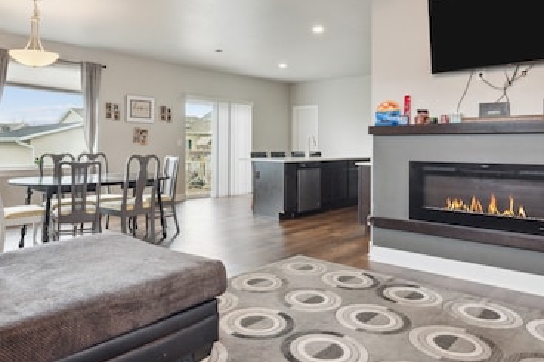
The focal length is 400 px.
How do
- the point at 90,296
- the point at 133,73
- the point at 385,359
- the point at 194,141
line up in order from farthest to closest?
the point at 194,141 > the point at 133,73 > the point at 385,359 > the point at 90,296

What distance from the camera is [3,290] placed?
164 cm

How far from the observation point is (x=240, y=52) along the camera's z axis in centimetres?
639

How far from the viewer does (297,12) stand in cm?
444

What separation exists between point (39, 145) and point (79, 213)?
2758 millimetres

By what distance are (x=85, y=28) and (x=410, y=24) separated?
402 cm

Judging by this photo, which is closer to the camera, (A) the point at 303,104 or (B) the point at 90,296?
(B) the point at 90,296

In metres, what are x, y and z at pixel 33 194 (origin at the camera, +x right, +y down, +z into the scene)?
(-3.48, 0.18, 5.61)

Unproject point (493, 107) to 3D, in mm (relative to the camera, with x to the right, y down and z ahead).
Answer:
(1765, -612, 3273)

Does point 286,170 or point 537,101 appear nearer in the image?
point 537,101

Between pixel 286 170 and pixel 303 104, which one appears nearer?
pixel 286 170

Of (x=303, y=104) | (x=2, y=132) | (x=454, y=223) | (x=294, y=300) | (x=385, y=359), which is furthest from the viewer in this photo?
(x=303, y=104)

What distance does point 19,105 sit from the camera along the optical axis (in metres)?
5.55

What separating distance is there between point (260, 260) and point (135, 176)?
1.85 meters

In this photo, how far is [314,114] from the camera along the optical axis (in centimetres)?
962

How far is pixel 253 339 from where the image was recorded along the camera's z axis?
7.52 ft

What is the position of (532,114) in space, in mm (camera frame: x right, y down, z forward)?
(2003, -532, 3168)

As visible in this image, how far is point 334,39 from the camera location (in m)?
5.67

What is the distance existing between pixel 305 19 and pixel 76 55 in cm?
369

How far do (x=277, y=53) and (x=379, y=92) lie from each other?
311 centimetres

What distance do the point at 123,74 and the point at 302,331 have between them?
18.6 ft

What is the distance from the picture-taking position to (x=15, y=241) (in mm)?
4420

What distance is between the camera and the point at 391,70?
379cm
